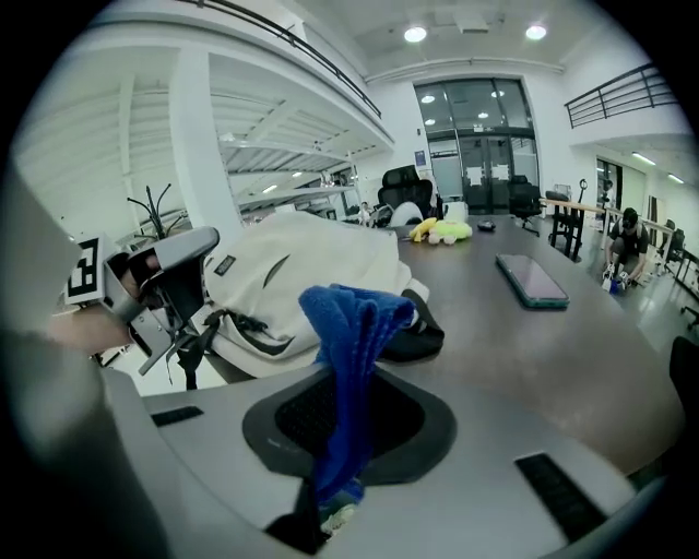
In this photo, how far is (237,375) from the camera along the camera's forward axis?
157mm

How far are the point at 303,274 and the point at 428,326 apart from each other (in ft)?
0.553

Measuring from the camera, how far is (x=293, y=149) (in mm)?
1248

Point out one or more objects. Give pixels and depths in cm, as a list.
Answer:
- backpack [294,273]: 21.9 cm
- cloth [351,359]: 8.7 cm

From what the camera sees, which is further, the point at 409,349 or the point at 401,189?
the point at 401,189

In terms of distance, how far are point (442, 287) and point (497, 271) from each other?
11.9cm

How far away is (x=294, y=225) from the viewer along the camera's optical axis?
0.319 m

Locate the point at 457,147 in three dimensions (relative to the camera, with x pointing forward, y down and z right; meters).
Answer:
(3.662, -3.992, 3.100)

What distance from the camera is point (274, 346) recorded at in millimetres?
159

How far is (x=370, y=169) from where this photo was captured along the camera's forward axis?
194.26 inches

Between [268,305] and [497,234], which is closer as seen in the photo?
[268,305]

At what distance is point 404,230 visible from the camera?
0.646 m

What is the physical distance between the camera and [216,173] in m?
0.672

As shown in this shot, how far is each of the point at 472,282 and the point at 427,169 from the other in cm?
554.5

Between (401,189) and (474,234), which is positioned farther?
(401,189)

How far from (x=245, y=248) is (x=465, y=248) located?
497 mm

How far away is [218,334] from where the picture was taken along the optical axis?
7.40 inches

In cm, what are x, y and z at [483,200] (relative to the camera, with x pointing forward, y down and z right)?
(405.5, -250.7, 403.3)
